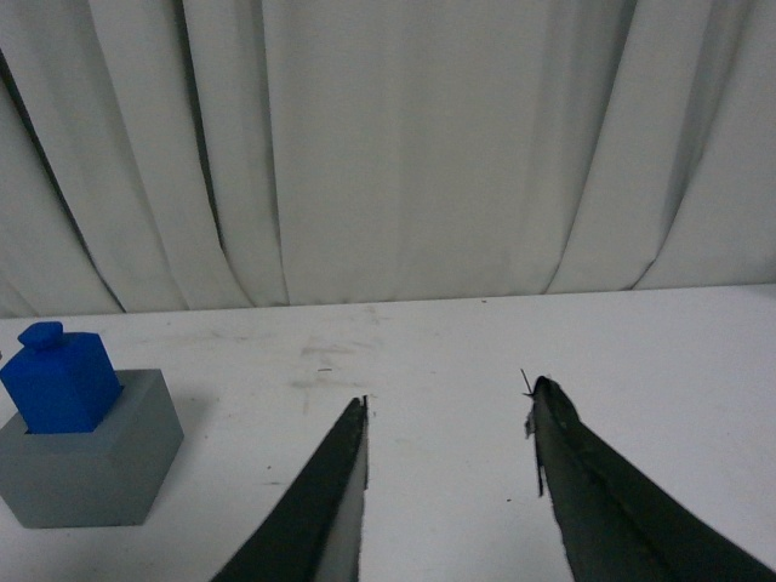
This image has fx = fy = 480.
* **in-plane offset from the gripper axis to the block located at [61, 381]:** 23 centimetres left; 14 centimetres down
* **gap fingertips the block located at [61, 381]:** 31 centimetres
